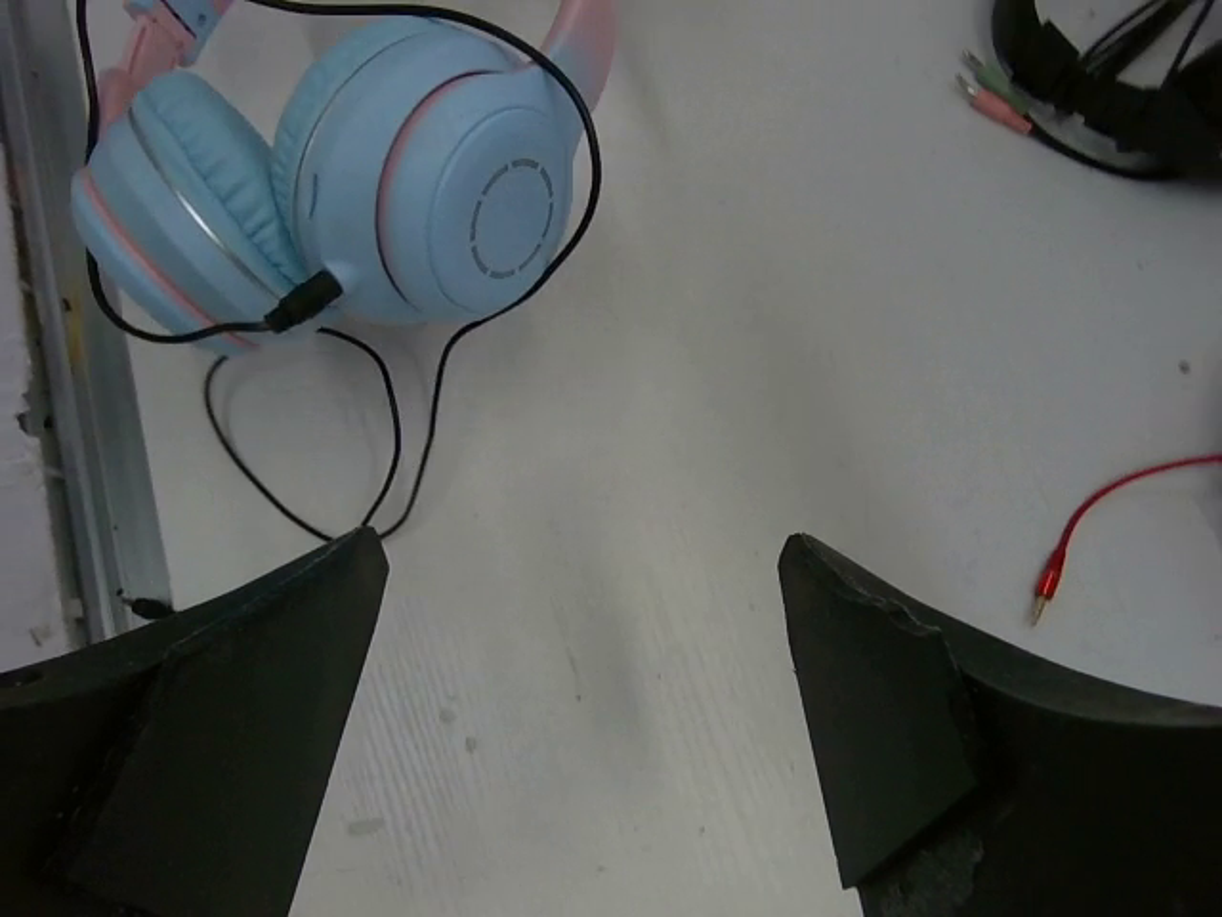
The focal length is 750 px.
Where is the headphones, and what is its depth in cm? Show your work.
Pixel: (409, 195)
Edge pixels: (83, 170), (571, 170)
Apparent size = 571 - 83 = 488 px
Physical size ≈ 13.7 cm
Distance = focal length × physical size / apparent size = 750 × 13.7 / 488 = 21.1 cm
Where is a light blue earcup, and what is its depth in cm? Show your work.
Pixel: (176, 214)
Edge pixels: (110, 130), (277, 297)
Apparent size = √((277 - 110)² + (297 - 130)²) = 236 px
Physical size ≈ 6.4 cm
Distance = focal length × physical size / apparent size = 750 × 6.4 / 236 = 20.3 cm
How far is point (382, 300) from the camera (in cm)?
21.4
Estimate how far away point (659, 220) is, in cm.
36.9
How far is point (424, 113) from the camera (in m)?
0.19
